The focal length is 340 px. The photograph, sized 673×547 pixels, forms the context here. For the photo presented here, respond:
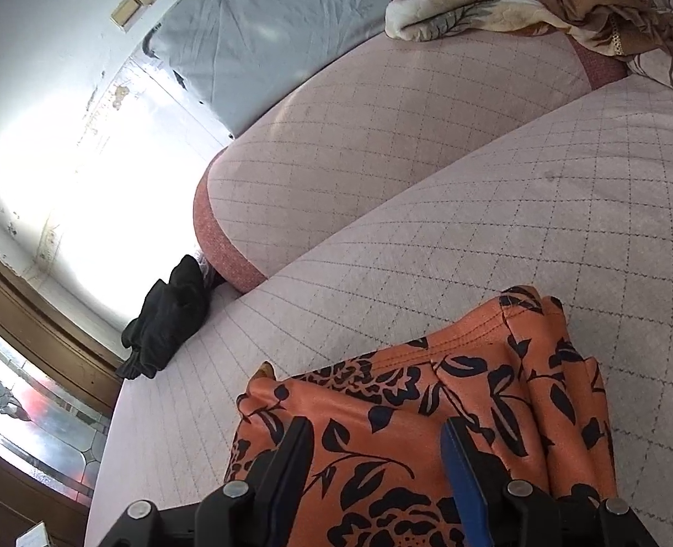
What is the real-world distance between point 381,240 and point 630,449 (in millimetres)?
315

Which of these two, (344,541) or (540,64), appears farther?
(540,64)

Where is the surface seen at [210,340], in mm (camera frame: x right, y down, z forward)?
(-216, 106, 541)

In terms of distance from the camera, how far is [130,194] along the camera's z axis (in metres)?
0.820

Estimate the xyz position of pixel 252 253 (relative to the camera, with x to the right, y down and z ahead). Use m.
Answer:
(-0.142, -0.036, 0.566)

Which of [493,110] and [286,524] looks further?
[493,110]

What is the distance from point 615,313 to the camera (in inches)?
5.87

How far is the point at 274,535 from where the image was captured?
60 mm

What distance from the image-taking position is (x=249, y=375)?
37.2cm

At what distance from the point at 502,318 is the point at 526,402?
56mm

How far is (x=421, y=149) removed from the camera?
1.465 ft

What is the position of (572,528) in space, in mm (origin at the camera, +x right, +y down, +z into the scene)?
(55, 58, 48)

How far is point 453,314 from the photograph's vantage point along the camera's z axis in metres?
0.239

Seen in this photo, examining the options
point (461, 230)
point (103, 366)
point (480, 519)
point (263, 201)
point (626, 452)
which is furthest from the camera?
point (103, 366)

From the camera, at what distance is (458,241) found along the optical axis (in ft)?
0.948

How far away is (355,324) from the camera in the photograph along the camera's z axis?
0.999ft

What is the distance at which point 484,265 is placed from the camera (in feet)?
0.816

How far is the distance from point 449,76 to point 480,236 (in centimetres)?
26.6

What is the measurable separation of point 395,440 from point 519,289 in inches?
4.18

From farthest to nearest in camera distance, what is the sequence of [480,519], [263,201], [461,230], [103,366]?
[103,366]
[263,201]
[461,230]
[480,519]

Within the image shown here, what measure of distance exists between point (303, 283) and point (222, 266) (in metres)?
0.232

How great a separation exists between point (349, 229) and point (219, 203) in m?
0.241

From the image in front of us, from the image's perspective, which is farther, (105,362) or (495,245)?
(105,362)
